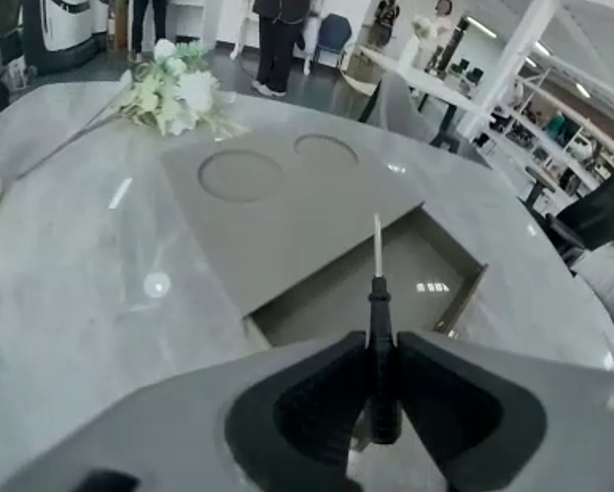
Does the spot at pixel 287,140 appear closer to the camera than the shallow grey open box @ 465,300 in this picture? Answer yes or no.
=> No.
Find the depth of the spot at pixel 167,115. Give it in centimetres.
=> 29.6 cm.
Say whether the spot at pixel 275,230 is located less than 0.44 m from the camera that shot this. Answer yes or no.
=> Yes.
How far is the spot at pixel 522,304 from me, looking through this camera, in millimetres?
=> 243 mm.
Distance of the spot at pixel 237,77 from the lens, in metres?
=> 2.271 m.
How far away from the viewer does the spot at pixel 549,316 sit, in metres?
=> 0.236 m.
